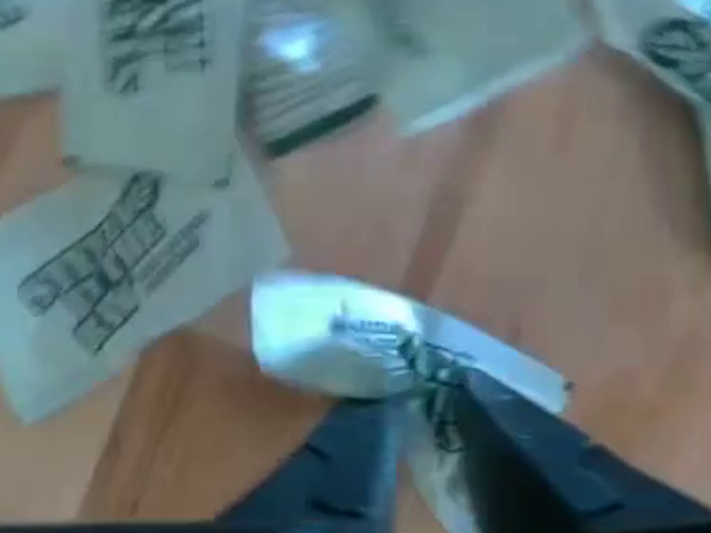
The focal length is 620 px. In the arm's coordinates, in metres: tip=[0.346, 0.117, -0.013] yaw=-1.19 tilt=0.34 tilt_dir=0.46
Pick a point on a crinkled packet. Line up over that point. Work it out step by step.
Crinkled packet: pixel (700, 0)
Spot straight below the gripper: (434, 390)
Offset right in the image ≈ 0.042 m
Offset up in the image ≈ 0.065 m
Image right, in the arm's axes = (cos(yaw), sin(yaw)) = (cos(-1.19), sin(-1.19)) = (0.372, -0.928)
Image up, in the arm's axes = (-sin(yaw), cos(yaw)) = (0.928, 0.372)
Move = offset right * image right + offset up * image up = 0.042 * (0.372, -0.928) + 0.065 * (0.928, 0.372) = (0.076, -0.015) m
Target = tip + move = (0.346, 0.117) + (0.076, -0.015) = (0.422, 0.102) m
Length of the move = sqrt(0.076^2 + (-0.015)^2) = 0.077 m
Lined up already (within 0.02 m)? 0.077 >= 0.02, so no
